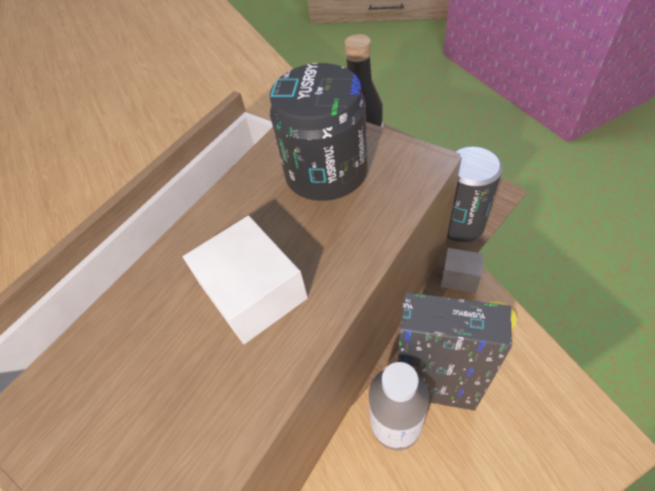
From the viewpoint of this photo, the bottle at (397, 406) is 39.2 centimeters away.
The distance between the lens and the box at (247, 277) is 35.9 centimeters.
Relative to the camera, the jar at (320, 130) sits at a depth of 38.7 centimeters.
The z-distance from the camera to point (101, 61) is 101.3 centimeters.
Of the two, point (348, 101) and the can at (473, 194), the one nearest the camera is point (348, 101).
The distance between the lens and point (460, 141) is 162.2 centimeters.
